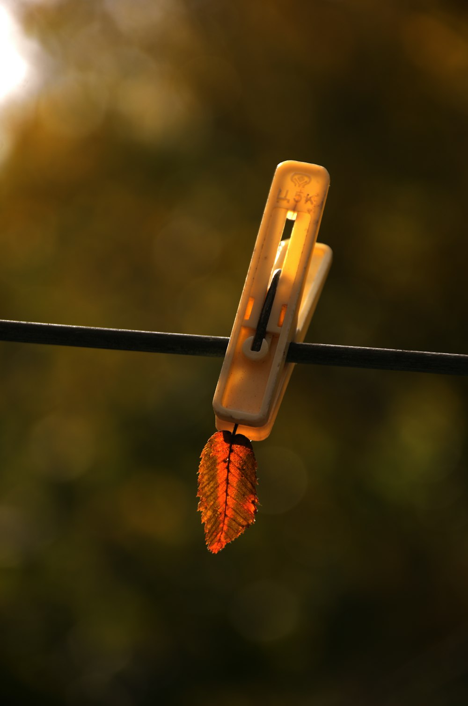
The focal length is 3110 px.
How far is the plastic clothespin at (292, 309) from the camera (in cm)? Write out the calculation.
Edges: (318, 165), (244, 436)
Actual size ~ 7.7 cm
Size in pixels = sqrt((318 - 244)**2 + (436 - 165)**2) = 281 px
Distance from the camera = focal length * actual size / size in pixels = 3110 * 7.7 / 281 = 85.2 cm
